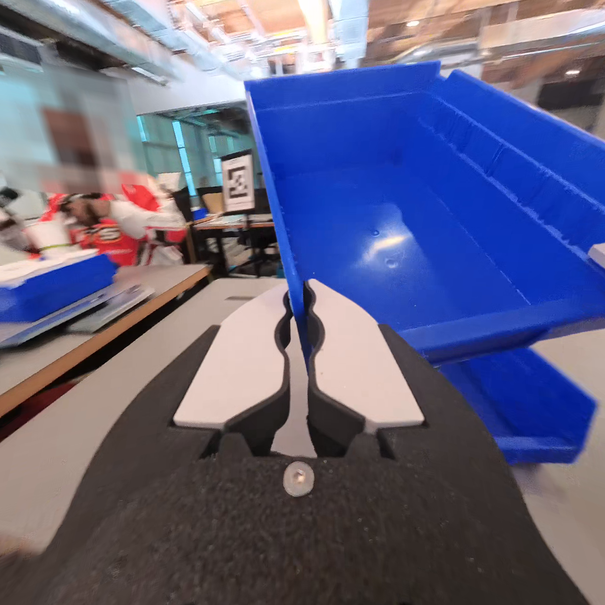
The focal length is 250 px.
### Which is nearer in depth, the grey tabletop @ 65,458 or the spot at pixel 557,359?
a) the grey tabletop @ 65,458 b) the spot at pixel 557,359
a)

